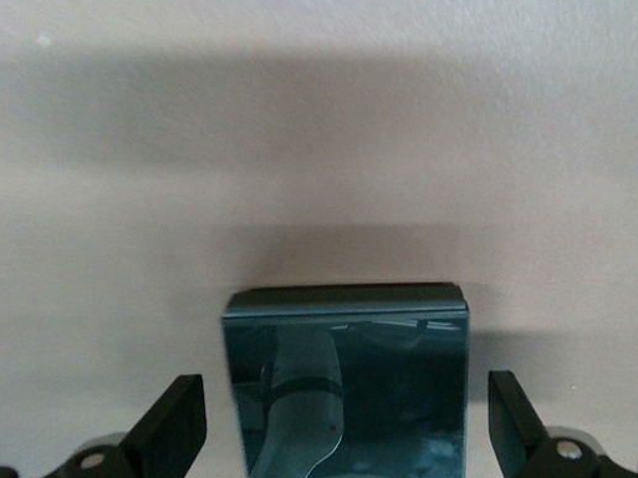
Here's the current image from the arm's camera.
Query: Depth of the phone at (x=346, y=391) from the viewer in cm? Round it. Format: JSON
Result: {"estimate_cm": 14}
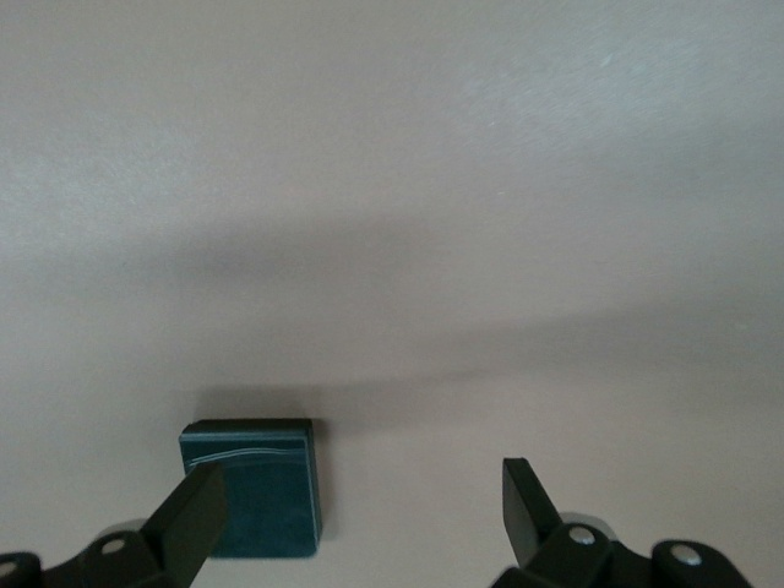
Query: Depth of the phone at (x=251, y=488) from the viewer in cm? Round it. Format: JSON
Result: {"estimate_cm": 26}
